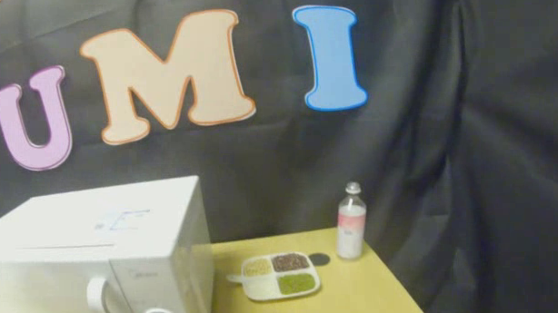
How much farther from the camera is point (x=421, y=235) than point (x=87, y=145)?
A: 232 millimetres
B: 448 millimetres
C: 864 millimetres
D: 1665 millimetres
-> A
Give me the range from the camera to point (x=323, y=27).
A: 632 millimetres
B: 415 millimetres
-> A
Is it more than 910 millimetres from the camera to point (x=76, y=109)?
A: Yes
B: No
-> B
